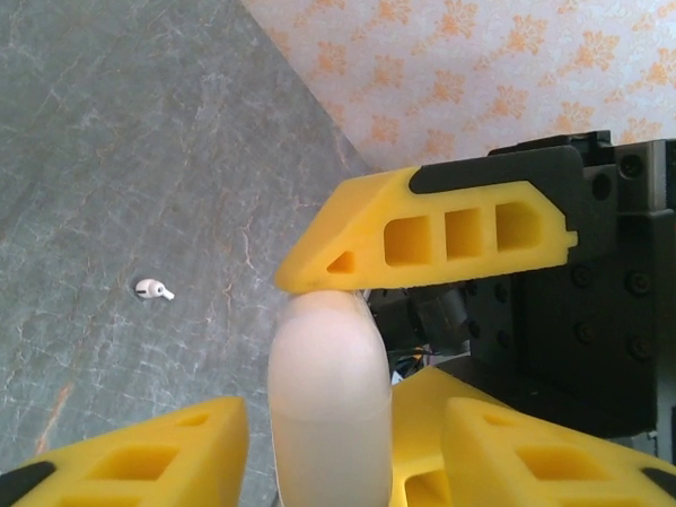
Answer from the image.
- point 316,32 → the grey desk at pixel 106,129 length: 40.6 cm
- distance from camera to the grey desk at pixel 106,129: 39.0 cm
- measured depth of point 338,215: 10.0 cm
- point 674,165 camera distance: 10.9 cm
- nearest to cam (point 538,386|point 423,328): point 538,386
